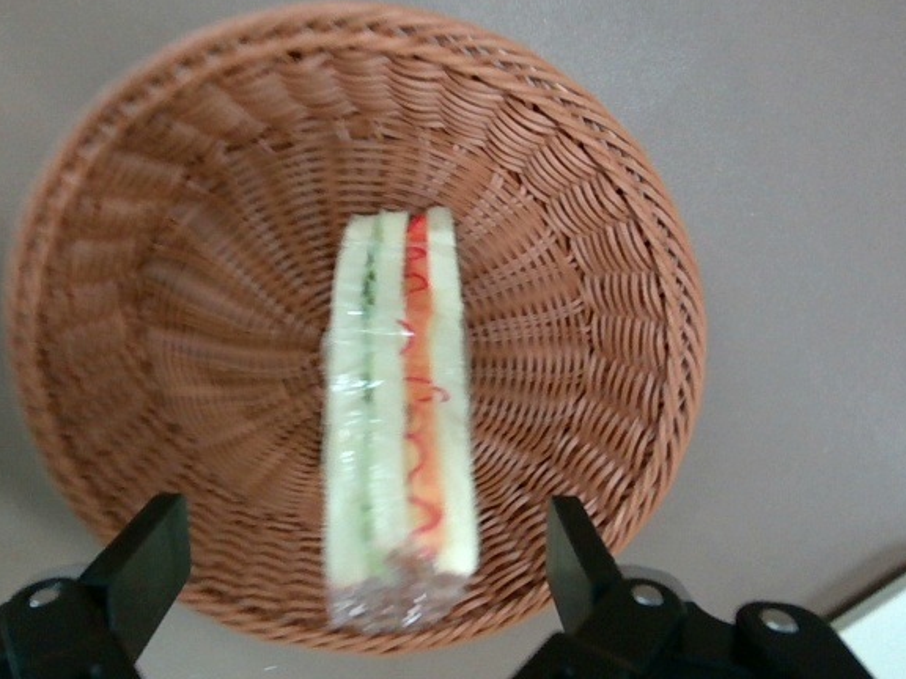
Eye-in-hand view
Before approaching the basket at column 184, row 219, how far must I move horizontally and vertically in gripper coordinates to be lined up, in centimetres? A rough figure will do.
Left: 10 centimetres, up: 7 centimetres.
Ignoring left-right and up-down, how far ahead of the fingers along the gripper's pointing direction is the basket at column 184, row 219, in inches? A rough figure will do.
~5 inches.
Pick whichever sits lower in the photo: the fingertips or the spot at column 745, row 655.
The spot at column 745, row 655.
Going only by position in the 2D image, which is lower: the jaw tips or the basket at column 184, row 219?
The jaw tips.
